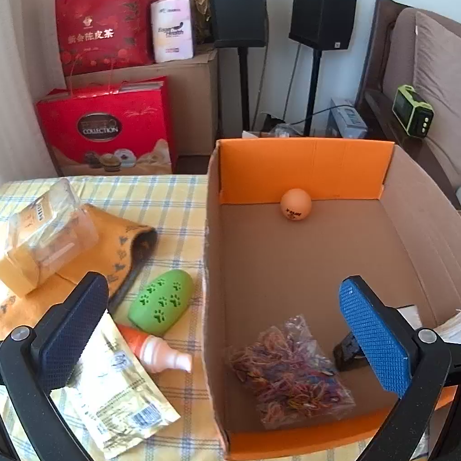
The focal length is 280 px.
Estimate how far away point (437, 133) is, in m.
0.600
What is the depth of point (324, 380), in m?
0.170
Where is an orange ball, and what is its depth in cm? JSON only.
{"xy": [295, 202], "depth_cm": 32.7}
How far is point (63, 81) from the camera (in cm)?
57.9
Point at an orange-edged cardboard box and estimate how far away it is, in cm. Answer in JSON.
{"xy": [380, 221], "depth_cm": 33.3}
